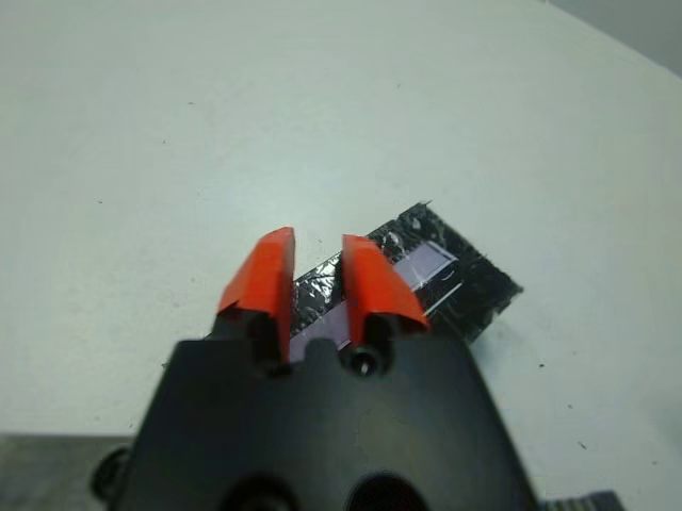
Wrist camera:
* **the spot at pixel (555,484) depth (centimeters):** 12
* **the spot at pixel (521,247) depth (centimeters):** 18
